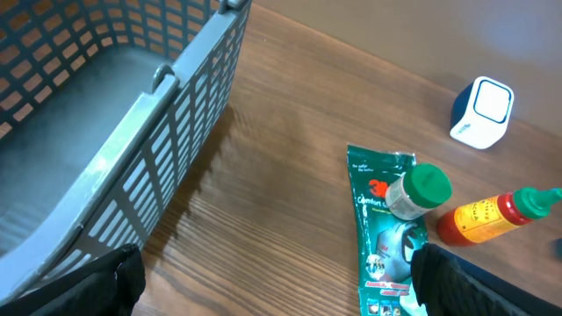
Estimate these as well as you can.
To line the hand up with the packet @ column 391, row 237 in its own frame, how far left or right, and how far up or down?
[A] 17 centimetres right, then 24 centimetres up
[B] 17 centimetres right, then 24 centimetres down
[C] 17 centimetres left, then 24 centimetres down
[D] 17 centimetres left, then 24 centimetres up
B
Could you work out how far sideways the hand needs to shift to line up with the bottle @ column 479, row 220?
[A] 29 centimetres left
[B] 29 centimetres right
B
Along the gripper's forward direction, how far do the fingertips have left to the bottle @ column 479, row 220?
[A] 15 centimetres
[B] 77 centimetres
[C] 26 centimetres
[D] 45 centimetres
C
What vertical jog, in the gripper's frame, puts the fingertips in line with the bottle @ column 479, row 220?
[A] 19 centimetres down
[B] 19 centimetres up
A
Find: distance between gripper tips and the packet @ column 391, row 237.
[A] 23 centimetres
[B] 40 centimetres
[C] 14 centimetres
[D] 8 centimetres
B
